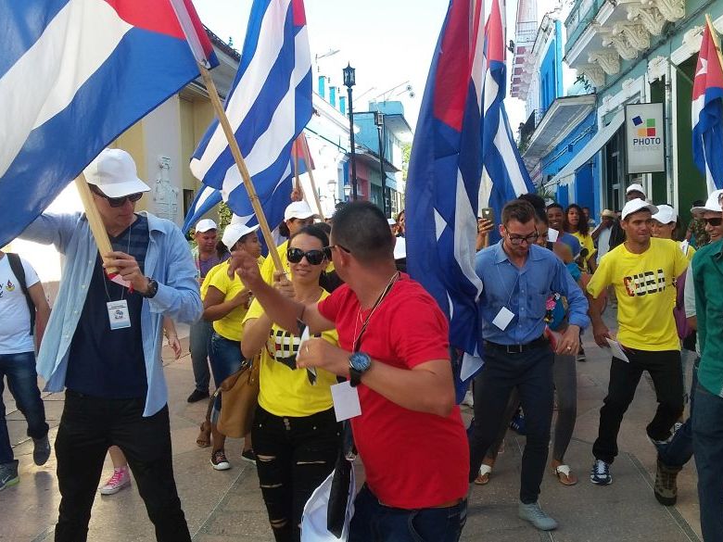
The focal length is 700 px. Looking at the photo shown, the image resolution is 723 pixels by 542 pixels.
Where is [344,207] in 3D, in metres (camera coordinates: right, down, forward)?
(-0.06, -0.21, 2.35)

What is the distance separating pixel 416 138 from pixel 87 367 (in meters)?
1.94

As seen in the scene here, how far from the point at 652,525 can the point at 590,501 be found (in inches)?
18.4

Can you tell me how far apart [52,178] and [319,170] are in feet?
92.6

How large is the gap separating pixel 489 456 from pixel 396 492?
9.46ft

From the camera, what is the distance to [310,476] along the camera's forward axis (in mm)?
3176

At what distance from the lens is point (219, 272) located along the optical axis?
5.44 meters

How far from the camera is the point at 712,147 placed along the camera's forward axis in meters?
6.19

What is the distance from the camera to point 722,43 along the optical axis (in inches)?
431

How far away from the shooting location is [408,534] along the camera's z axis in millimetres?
2310

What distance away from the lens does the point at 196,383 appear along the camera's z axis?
24.2ft

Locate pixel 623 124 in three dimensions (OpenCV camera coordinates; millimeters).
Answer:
(5668, -3171, 15264)

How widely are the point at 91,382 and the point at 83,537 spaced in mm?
706

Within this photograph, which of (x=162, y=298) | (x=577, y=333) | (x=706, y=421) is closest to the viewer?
(x=162, y=298)

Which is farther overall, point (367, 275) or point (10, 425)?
point (10, 425)

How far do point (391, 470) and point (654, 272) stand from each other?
10.5ft

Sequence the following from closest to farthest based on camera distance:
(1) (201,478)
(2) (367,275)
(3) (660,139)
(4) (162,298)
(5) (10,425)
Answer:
(2) (367,275) → (4) (162,298) → (1) (201,478) → (5) (10,425) → (3) (660,139)

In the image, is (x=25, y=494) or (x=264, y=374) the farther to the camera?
(x=25, y=494)

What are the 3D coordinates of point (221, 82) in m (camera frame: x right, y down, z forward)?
(-3.63, -4.89, 18.23)

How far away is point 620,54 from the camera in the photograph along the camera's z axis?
16.9 metres

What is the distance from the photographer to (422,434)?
2.28 metres

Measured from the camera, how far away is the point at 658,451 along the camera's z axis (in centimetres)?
437

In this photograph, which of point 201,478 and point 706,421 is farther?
point 201,478
